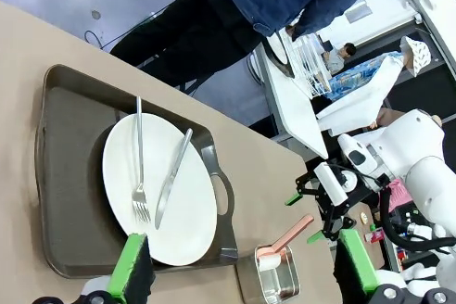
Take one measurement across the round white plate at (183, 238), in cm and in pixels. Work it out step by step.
Physical size ≈ 25.0 cm
Edge pixels: (126, 118), (193, 261)
Apparent size = √((193 - 126)² + (261 - 118)²) = 158 px
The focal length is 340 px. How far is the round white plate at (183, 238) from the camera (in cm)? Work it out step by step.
Depth = focal length · physical size / apparent size = 340 · 25.0 / 158 = 53.8 cm
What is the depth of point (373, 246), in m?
2.472
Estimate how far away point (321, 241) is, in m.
1.138
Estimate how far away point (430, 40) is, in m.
3.947
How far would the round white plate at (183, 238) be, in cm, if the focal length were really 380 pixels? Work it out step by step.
Depth = focal length · physical size / apparent size = 380 · 25.0 / 158 = 60.1 cm
